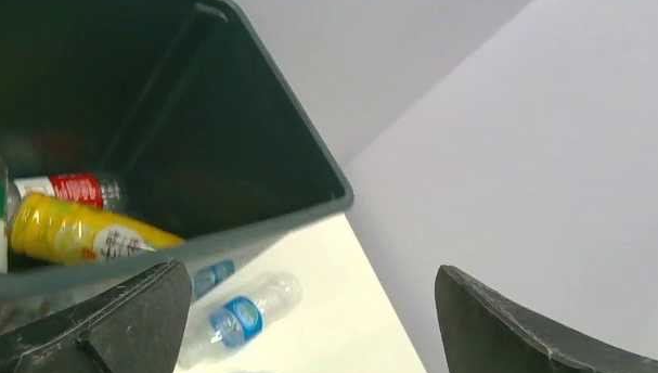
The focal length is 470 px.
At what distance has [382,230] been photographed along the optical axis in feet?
3.339

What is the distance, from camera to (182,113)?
0.570 m

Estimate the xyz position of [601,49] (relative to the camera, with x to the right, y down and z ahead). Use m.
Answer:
(0.432, -0.217, 0.761)

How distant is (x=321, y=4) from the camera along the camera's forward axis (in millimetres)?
599

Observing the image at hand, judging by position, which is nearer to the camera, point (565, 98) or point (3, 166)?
point (3, 166)

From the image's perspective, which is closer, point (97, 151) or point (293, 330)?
point (97, 151)

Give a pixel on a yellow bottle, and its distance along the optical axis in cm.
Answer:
(81, 232), 45.5 cm

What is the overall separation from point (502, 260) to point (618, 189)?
22.4 cm

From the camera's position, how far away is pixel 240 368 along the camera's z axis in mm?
651

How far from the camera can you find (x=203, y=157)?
0.556 m

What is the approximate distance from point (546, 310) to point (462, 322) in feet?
2.635

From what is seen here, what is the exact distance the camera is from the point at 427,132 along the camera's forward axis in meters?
0.950

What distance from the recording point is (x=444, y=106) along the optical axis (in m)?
0.926

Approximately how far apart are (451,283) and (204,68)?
0.477 meters

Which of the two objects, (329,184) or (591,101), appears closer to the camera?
(329,184)

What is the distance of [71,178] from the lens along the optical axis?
556 mm

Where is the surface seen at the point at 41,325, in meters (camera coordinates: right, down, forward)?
(-0.057, 0.027, 0.090)

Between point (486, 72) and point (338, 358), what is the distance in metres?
0.576
